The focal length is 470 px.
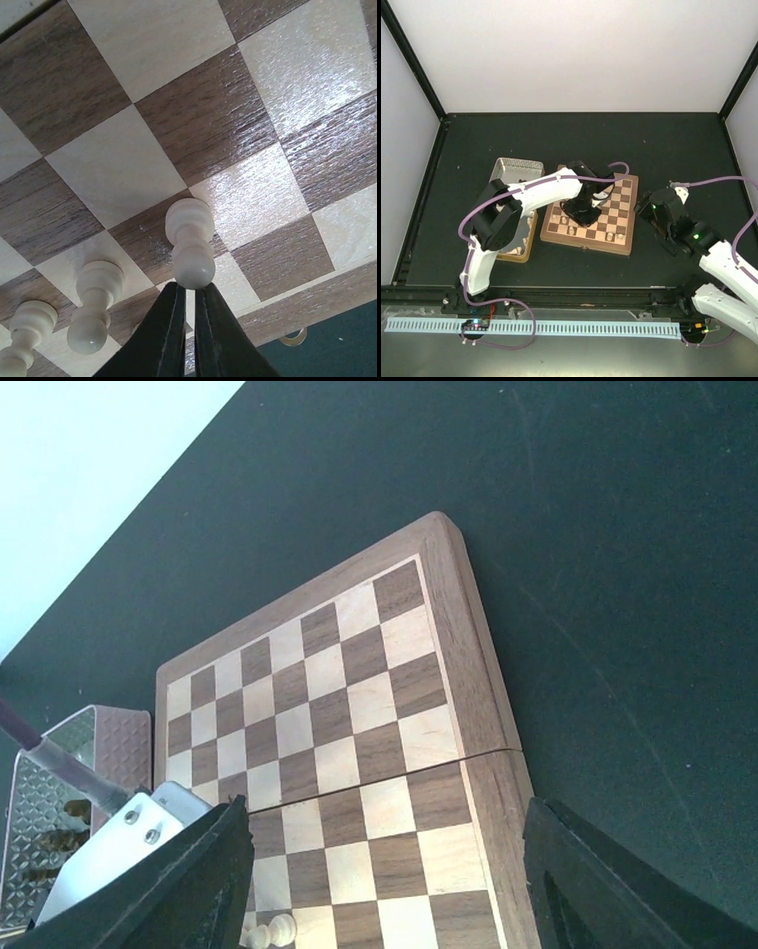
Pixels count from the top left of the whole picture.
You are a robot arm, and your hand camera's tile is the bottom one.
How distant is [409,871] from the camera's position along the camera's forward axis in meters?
0.229

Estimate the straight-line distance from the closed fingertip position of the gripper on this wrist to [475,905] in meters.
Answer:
0.141

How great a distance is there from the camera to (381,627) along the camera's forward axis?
0.273 metres

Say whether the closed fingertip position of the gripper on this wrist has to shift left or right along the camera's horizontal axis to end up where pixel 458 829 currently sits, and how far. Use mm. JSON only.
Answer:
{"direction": "right", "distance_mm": 37}

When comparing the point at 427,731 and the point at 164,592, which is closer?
the point at 427,731

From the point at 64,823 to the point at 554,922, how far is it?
0.565 m

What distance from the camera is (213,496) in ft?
1.535

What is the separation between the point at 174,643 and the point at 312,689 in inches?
8.73

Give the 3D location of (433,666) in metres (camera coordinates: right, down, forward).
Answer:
(0.031, 0.000, 0.247)

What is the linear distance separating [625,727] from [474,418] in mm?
215

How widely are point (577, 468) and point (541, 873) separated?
23.5 cm

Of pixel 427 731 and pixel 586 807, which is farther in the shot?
pixel 427 731

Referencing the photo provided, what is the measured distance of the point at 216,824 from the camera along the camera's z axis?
79 millimetres

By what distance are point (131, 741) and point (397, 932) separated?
0.305 m

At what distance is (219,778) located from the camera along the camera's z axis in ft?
1.069

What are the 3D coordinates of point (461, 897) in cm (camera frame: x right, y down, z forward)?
(4.0, 10.6, 21.1)

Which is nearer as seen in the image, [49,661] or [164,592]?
[164,592]

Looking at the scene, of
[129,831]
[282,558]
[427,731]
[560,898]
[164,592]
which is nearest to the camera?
[560,898]

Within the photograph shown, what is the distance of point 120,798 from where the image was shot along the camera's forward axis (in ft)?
0.647

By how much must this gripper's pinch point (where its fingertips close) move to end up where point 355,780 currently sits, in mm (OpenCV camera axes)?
(-14, 31, 164)

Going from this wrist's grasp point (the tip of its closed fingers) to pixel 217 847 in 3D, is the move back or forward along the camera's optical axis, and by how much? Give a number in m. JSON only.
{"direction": "back", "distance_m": 0.019}

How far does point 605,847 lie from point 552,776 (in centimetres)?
16.5

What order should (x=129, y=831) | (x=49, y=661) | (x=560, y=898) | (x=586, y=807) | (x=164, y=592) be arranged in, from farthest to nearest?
(x=49, y=661) > (x=164, y=592) > (x=586, y=807) > (x=129, y=831) > (x=560, y=898)

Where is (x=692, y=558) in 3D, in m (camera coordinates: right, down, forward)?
(0.145, -0.050, 0.210)

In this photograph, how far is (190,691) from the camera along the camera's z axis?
0.371 meters

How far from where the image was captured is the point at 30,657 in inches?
26.38

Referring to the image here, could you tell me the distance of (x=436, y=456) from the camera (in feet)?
1.016
